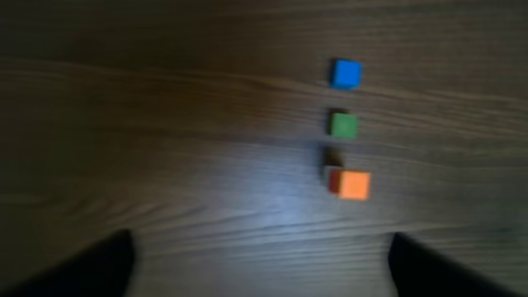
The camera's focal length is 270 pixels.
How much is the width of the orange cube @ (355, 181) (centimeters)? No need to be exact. around 3 cm
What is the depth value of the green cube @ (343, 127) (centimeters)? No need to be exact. around 30 cm
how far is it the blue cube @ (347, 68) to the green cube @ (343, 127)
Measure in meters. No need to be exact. around 0.07 m
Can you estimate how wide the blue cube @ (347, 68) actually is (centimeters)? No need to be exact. around 3 cm
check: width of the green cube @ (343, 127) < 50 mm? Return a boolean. true
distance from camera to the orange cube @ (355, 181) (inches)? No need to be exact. around 10 in
